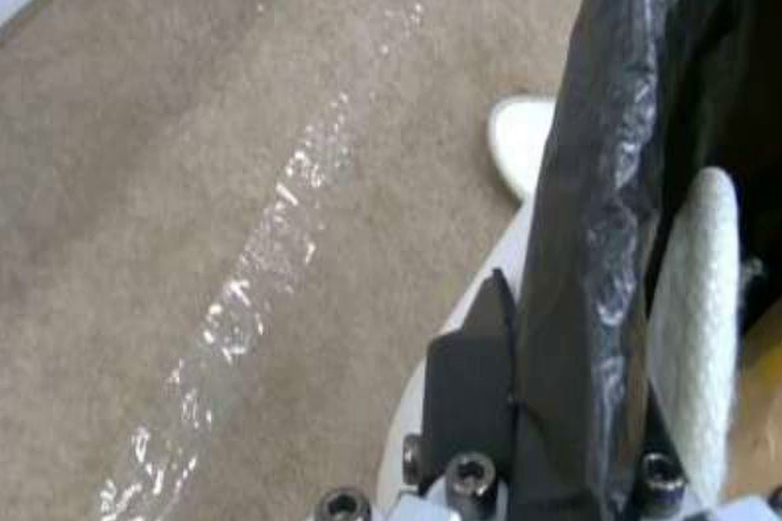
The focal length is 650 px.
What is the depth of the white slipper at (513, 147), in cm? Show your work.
Physical span ≈ 8.9 cm
Edge pixels: (505, 182), (526, 95)
Apparent span = √((526 − 505)² + (182 − 95)²) = 89 px
Distance = focal length × physical span / apparent span = 650 × 8.9 / 89 = 65.0 cm
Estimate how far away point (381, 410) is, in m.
0.511
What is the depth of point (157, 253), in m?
0.494
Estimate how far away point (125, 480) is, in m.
0.433
